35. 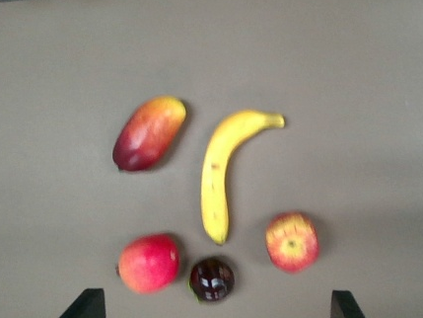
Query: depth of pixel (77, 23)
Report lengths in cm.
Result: The distance between the lens and pixel (77, 23) is 58.2 centimeters.
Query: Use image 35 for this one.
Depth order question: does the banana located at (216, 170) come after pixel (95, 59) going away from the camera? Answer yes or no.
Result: no
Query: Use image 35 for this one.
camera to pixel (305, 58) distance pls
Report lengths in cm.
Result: The distance from the camera to pixel (305, 58) is 51.9 centimeters.
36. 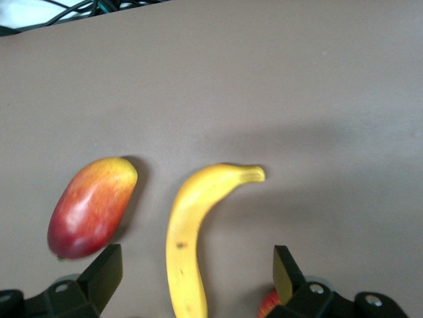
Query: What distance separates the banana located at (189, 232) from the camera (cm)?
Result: The banana located at (189, 232) sits 25.1 centimeters from the camera.
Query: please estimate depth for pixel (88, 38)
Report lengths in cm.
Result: From the lens, pixel (88, 38) is about 29.8 centimeters away.
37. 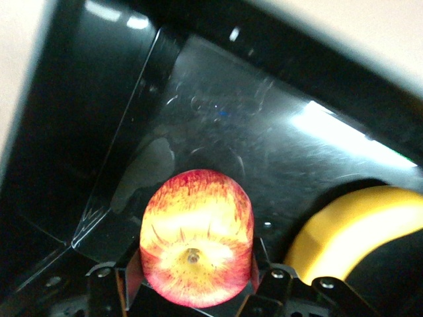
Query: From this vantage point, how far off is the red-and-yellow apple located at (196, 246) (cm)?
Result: The red-and-yellow apple located at (196, 246) has a depth from the camera of 12.7 centimeters.
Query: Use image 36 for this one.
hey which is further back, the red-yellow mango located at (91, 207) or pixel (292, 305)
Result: Of the red-yellow mango located at (91, 207) and pixel (292, 305), the more remote from the camera is the red-yellow mango located at (91, 207).
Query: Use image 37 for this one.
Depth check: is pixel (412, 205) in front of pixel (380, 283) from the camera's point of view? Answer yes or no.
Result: yes
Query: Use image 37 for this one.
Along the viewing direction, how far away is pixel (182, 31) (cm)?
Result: The estimated depth of pixel (182, 31) from the camera is 19.3 centimeters.
